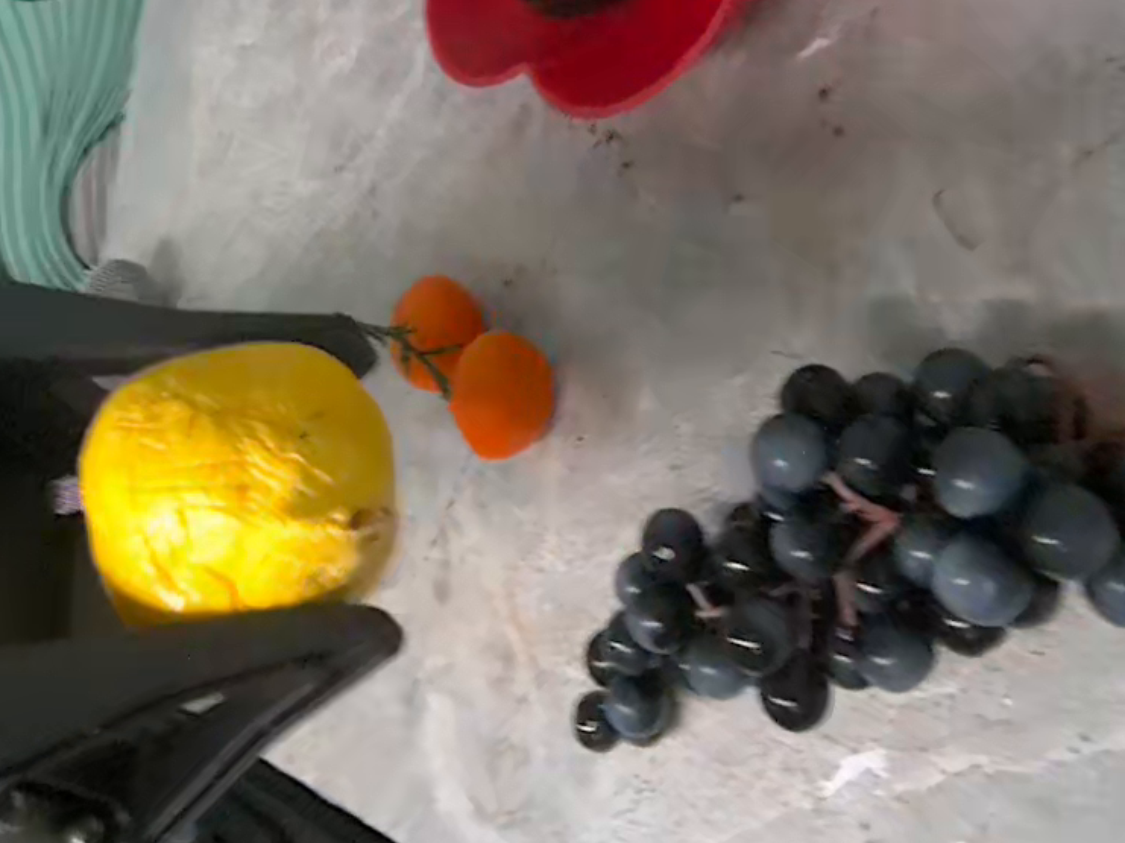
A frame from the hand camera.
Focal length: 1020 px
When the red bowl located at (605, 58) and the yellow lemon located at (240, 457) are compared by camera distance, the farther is the red bowl.
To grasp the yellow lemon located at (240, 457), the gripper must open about 5 cm.
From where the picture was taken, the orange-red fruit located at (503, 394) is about 36 cm away.
